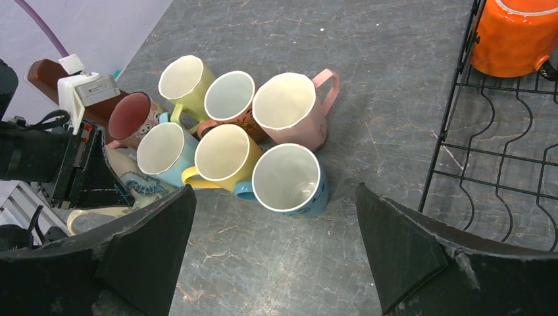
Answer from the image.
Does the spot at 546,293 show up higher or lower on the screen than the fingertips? The spot at 546,293 is lower in the frame.
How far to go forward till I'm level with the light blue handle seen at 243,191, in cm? In the gripper's forward direction, the gap from the tips to the light blue handle seen at 243,191 measures 10.9 cm.
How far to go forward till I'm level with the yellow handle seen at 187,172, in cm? In the gripper's forward direction, the gap from the tips to the yellow handle seen at 187,172 measures 14.8 cm.
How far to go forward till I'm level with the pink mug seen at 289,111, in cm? In the gripper's forward direction, the gap from the tips to the pink mug seen at 289,111 measures 21.6 cm.
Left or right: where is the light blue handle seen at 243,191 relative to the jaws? To bring the tool in line with the light blue handle seen at 243,191, nudge it left.
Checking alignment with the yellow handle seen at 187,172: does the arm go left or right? To bring the tool in line with the yellow handle seen at 187,172, nudge it left.
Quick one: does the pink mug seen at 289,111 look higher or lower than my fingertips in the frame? In the frame, the pink mug seen at 289,111 appears higher than the fingertips.
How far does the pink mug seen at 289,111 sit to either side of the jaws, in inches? The lateral shift required before the jaws line up with the pink mug seen at 289,111 is 0.7 in to the right.
